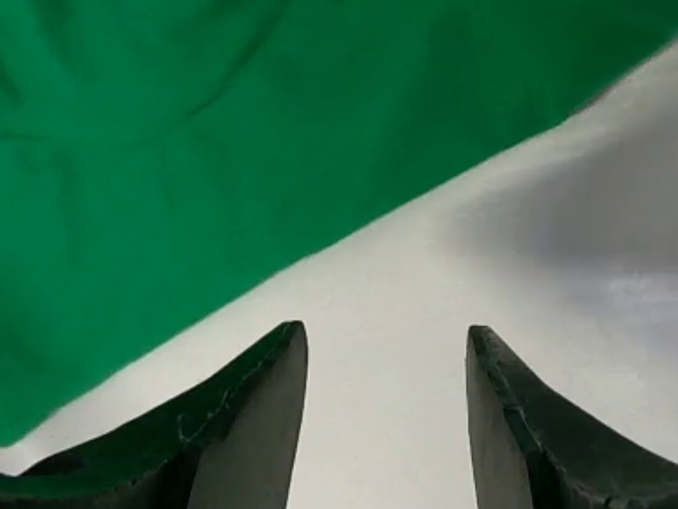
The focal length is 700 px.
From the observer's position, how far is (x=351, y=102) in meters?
0.160

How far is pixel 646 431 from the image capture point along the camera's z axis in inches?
6.06

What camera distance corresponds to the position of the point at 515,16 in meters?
0.126

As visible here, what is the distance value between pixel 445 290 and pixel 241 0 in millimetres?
85

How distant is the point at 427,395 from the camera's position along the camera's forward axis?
0.202 metres

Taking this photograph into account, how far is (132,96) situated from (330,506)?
0.169 m

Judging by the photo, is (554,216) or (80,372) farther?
(80,372)

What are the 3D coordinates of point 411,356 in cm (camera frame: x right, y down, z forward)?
(2.1, 2.9, 19.7)

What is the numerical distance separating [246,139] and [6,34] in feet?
0.367

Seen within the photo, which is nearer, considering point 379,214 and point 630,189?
point 630,189

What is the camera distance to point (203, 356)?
11.18 inches

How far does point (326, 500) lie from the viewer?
0.904 ft

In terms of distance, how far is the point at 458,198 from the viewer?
0.159 m

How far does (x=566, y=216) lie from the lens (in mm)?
142

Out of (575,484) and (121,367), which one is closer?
(575,484)

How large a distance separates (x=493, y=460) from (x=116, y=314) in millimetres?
234

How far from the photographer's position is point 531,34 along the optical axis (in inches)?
4.98

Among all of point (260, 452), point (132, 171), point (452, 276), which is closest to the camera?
point (260, 452)

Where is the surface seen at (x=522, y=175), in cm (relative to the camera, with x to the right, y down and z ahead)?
(3.9, -1.7, 14.4)

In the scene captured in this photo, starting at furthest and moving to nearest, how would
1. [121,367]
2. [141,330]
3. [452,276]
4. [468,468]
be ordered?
[121,367] > [141,330] > [468,468] > [452,276]

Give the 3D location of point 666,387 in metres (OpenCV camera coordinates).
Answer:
(0.071, 0.029, 0.145)

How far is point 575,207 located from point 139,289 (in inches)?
7.39

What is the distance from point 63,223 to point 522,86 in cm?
21.1
